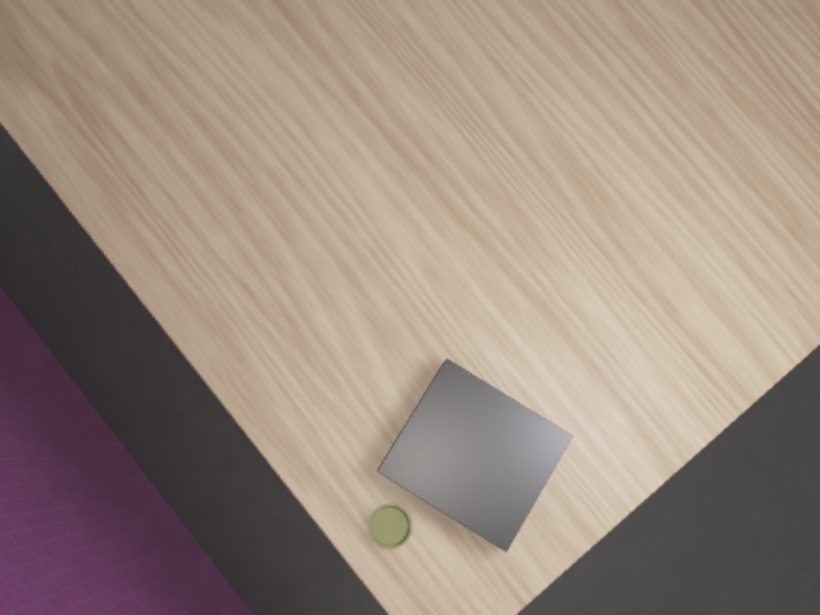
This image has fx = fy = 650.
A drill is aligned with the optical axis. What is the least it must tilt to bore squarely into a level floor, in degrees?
14°.
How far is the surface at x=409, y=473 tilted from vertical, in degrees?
90°.
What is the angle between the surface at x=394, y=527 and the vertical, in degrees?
90°.
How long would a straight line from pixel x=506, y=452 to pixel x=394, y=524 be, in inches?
6 inches.
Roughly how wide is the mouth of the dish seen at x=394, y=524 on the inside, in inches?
2 inches.
